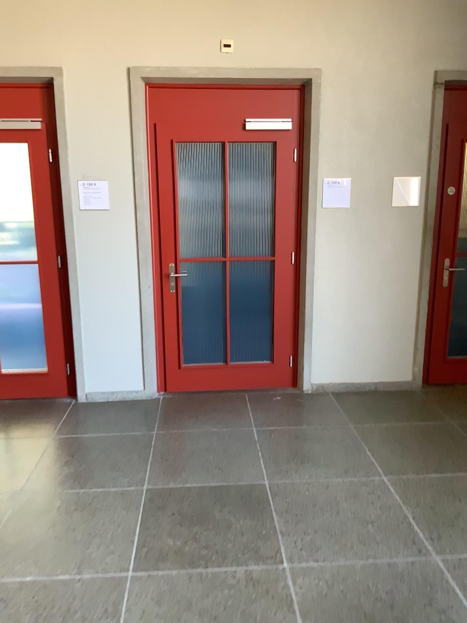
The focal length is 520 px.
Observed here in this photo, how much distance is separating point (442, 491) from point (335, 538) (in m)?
0.76

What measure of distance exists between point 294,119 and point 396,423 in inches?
92.2

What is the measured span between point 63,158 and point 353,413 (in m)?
2.85

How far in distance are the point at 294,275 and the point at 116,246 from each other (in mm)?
1393

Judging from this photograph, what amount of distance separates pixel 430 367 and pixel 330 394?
35.1 inches

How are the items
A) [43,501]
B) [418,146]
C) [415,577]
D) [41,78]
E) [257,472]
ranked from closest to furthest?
[415,577], [43,501], [257,472], [41,78], [418,146]

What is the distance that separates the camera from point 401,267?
13.5 feet

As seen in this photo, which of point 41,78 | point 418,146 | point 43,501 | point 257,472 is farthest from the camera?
point 418,146

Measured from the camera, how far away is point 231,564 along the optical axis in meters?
2.31

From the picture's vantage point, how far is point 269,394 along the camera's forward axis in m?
4.24

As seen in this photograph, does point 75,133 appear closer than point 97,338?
Yes

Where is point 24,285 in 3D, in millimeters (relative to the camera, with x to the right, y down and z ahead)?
(-1619, -155, 4031)

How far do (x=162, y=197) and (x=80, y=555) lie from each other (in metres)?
2.51

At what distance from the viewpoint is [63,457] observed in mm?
3223

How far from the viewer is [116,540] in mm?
2467

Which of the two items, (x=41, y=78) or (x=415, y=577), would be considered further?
(x=41, y=78)

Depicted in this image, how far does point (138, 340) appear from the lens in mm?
4098

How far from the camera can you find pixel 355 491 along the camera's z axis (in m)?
2.85

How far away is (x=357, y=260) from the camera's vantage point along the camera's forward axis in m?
4.09

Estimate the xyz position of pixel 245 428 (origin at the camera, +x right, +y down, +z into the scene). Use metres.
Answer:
(0.09, 0.87, 3.64)

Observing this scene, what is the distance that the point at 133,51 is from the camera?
3.64 metres

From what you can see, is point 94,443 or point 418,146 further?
point 418,146

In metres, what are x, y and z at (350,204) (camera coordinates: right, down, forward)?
(0.91, -0.77, 3.99)
